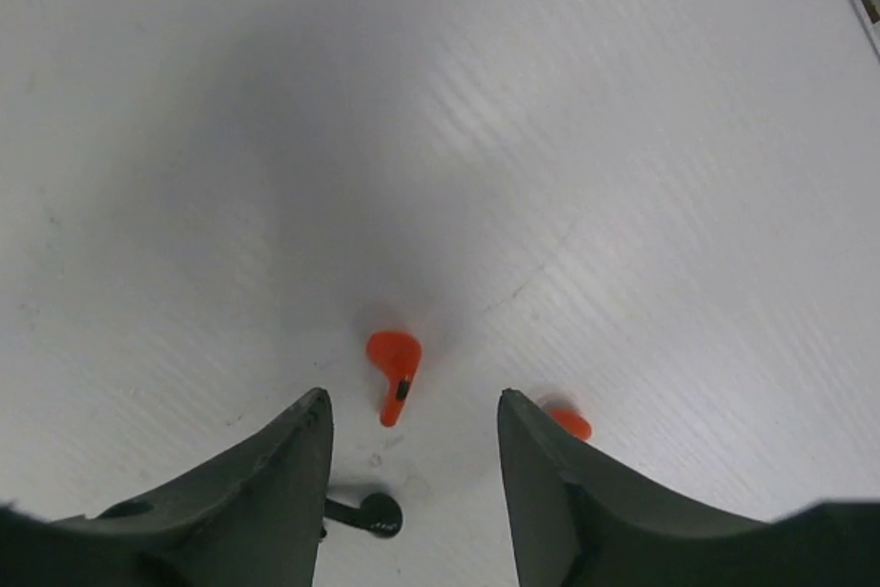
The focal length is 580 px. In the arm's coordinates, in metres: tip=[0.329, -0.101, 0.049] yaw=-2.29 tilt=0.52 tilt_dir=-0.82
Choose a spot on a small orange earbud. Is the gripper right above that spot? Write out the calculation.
Small orange earbud: pixel (394, 352)
Spot straight below the gripper: (411, 364)
Offset right in the picture ≈ -0.005 m
Offset up in the picture ≈ 0.003 m
Picture right, in the arm's axes = (cos(yaw), sin(yaw)) = (cos(-2.29), sin(-2.29)) = (-0.659, -0.752)
Picture up, in the arm's axes = (-sin(yaw), cos(yaw)) = (0.752, -0.659)
Move = offset right × picture right + offset up × picture up = -0.005 × (-0.659, -0.752) + 0.003 × (0.752, -0.659) = (0.006, 0.002) m
Target = tip + move = (0.329, -0.101) + (0.006, 0.002) = (0.335, -0.099) m
Length of the move = √(0.006² + 0.002²) = 0.006 m
Lined up (within 0.02 m)? 0.006 < 0.02, so yes
